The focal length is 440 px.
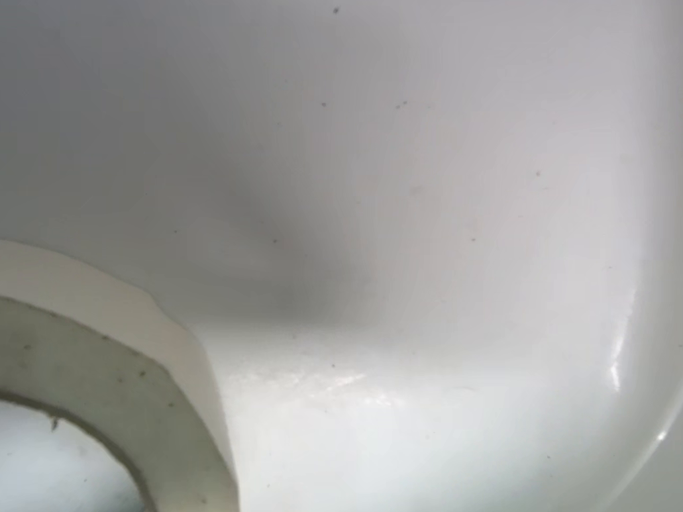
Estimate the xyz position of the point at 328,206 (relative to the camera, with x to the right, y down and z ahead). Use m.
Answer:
(-0.005, -0.013, 0.129)

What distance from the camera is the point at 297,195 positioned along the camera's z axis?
12.5cm

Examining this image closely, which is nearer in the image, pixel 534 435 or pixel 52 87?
pixel 52 87

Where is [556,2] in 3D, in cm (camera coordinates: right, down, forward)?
(5.8, -6.5, 13.8)

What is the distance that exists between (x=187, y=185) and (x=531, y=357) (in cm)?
12.8

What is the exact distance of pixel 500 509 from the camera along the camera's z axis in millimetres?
176

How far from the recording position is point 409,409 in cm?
15.3

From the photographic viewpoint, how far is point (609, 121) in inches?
5.98

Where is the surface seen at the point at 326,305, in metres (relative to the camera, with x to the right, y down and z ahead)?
(-0.005, 0.015, 0.135)

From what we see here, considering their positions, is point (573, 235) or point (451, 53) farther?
point (573, 235)

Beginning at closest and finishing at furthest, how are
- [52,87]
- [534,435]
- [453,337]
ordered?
[52,87] < [453,337] < [534,435]

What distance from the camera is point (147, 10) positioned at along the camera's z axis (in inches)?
4.14

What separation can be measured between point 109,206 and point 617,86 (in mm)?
152

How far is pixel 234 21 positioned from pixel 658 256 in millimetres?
147

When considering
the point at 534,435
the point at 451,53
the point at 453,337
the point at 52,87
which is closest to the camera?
the point at 52,87

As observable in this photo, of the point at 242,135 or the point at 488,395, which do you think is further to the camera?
the point at 488,395

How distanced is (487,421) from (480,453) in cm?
1.3

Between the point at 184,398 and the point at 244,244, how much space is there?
0.149 feet

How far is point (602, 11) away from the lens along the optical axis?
0.469 ft

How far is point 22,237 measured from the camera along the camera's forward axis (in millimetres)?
105

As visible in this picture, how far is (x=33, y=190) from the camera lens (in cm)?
10.4

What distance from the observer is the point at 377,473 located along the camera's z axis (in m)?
0.15

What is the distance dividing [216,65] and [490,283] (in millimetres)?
103
